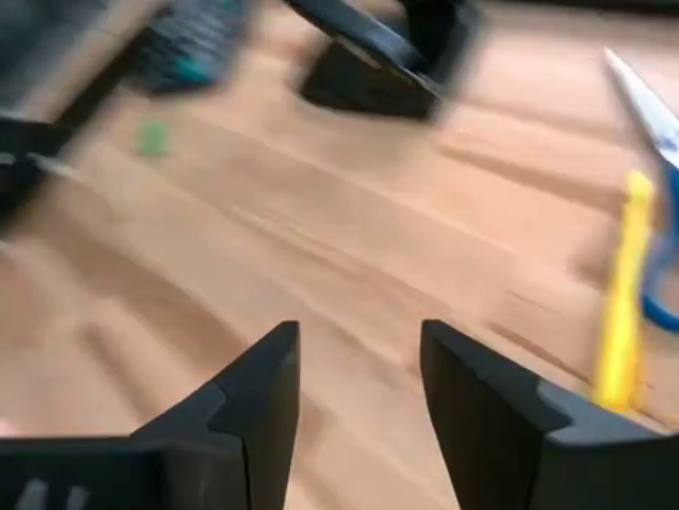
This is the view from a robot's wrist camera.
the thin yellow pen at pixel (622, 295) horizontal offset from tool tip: Right: 13.9 cm
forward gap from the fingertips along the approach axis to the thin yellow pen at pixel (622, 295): 11.4 cm
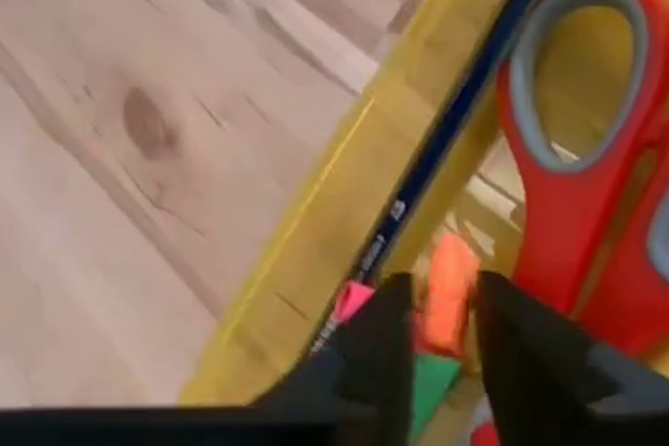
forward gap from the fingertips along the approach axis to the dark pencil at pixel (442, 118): 4.3 cm
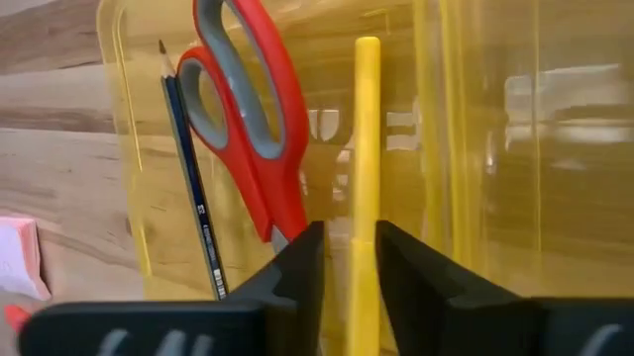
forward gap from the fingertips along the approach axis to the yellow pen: 1.3 cm
